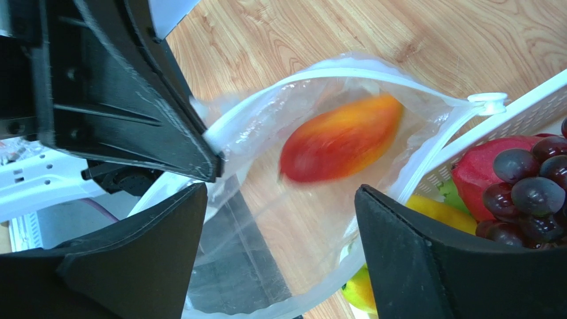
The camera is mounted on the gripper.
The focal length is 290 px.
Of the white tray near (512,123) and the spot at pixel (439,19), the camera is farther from the spot at pixel (439,19).
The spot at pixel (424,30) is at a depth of 33.0 centimeters.
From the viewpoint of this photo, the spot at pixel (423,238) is 8.0 centimeters away.
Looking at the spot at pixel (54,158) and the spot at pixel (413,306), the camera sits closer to the spot at pixel (413,306).
